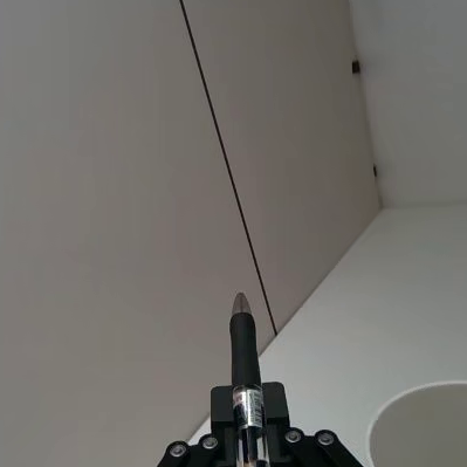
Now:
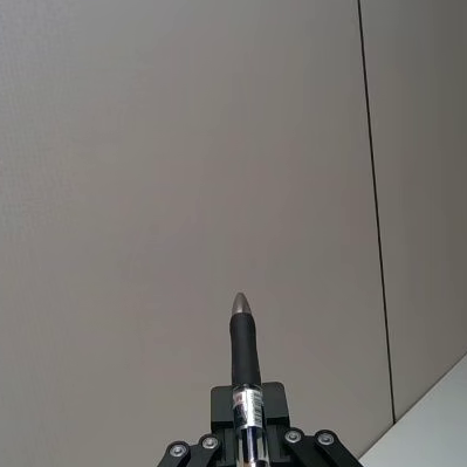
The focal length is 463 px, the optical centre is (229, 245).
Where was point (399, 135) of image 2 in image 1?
[234, 55]
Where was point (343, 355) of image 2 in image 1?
[208, 286]
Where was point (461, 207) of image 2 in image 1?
[317, 118]
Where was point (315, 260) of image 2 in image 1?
[157, 201]
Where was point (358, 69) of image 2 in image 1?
out of view
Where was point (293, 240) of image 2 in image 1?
[126, 187]
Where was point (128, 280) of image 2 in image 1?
out of view
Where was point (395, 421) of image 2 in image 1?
[276, 333]
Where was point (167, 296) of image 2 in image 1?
out of view
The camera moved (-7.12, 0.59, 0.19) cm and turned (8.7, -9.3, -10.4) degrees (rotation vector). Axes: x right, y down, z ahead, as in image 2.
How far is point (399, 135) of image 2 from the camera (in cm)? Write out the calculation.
Match in image 1: (234, 55)
Lens distortion: small
With the camera's turn undone = (234, 55) rotated by (-8.7, 9.3, 10.4) degrees = (335, 140)
Parallax in x = 335 − 399 = -64 px
Pixels from centre = 335 − 229 = 106 px
Depth = (focal length × move right − pixels from centre × move ahead) ÷ parallax = (463 × (-7.12) − 106 × 0.19) ÷ (-64) = (-3296.56 − 20.14) ÷ (-64) = -3316.7 ÷ (-64) = 51.8 cm
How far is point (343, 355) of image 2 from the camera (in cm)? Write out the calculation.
Match in image 1: (208, 286)
Lens distortion: small
With the camera's turn undone = (208, 286) rotated by (-8.7, 9.3, 10.4) degrees = (270, 361)
Parallax in x = 270 − 343 = -73 px
Pixels from centre = 270 − 229 = 41 px
Depth = (focal length × move right − pixels from centre × move ahead) ÷ parallax = (463 × (-7.12) − 41 × 0.19) ÷ (-73) = (-3296.56 − 7.79) ÷ (-73) = -3304.35 ÷ (-73) = 45.3 cm
